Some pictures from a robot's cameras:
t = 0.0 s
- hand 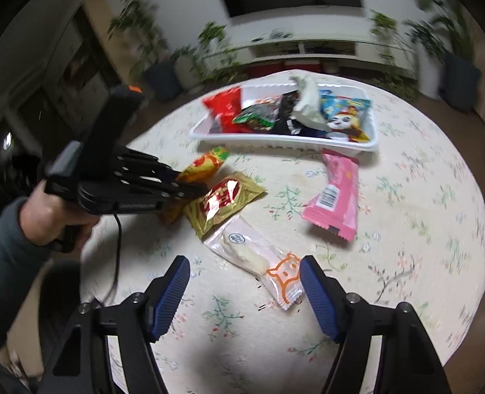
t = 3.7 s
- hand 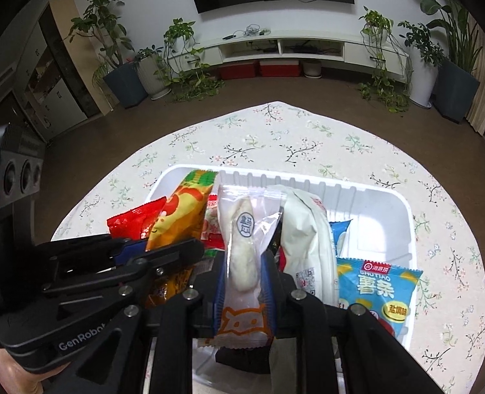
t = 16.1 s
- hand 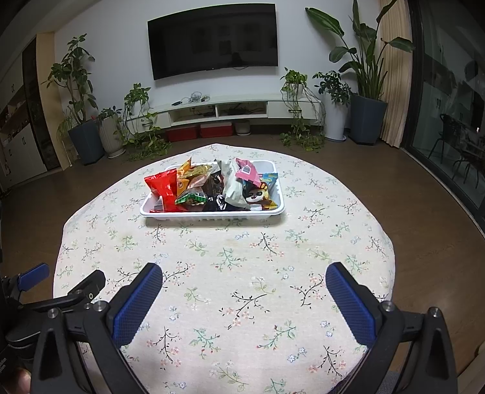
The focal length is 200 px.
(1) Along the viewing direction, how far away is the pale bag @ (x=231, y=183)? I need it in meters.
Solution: The depth at the pale bag @ (x=231, y=183) is 0.346 m.
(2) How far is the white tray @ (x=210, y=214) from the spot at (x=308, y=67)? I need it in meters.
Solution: Between the white tray @ (x=210, y=214) and the spot at (x=308, y=67), the distance is 2.276 m.
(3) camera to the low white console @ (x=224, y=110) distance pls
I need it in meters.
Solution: The z-distance from the camera to the low white console @ (x=224, y=110) is 2.001 m.
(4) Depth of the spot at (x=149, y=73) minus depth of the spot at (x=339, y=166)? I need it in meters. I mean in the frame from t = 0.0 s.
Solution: Taking the spot at (x=339, y=166) as the reference, the spot at (x=149, y=73) is farther away by 1.727 m.
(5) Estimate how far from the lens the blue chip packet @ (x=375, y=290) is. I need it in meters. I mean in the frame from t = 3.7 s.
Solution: The blue chip packet @ (x=375, y=290) appears at a camera distance of 0.100 m.
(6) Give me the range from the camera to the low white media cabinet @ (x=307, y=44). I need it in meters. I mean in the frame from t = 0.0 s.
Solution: Measured from the camera, the low white media cabinet @ (x=307, y=44) is 1.412 m away.
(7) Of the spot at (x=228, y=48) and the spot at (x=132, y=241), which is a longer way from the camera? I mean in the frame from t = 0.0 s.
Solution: For the spot at (x=228, y=48) versus the spot at (x=132, y=241), the deeper object is the spot at (x=228, y=48).
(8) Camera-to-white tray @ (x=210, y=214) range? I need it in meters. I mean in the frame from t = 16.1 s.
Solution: Judging by eye, the white tray @ (x=210, y=214) is 0.334 m from the camera.
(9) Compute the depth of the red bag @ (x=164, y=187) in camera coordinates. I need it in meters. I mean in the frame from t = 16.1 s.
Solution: The depth of the red bag @ (x=164, y=187) is 0.384 m.
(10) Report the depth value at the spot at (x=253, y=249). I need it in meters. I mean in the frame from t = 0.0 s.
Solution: The image puts the spot at (x=253, y=249) at a depth of 0.171 m.
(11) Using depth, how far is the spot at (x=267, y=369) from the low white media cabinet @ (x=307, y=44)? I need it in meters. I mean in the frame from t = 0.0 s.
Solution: Measured in 3D, the distance from the spot at (x=267, y=369) to the low white media cabinet @ (x=307, y=44) is 2.146 m.
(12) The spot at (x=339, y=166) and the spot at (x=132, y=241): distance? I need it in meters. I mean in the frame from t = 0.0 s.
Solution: Measured point to point, the spot at (x=339, y=166) and the spot at (x=132, y=241) are 0.263 m apart.
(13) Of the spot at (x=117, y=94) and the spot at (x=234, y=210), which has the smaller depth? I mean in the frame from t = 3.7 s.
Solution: Between the spot at (x=117, y=94) and the spot at (x=234, y=210), the one more in the foreground is the spot at (x=234, y=210).
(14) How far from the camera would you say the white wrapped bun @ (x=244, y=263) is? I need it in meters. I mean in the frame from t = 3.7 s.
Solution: The distance between the lens and the white wrapped bun @ (x=244, y=263) is 0.111 m.
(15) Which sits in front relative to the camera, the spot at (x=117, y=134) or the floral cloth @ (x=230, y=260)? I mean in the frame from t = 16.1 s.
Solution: Of the spot at (x=117, y=134) and the floral cloth @ (x=230, y=260), the camera is closer to the floral cloth @ (x=230, y=260).
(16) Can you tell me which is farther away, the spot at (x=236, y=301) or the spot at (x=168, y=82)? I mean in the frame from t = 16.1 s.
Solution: Comparing the spot at (x=236, y=301) with the spot at (x=168, y=82), the object at greater depth is the spot at (x=168, y=82).
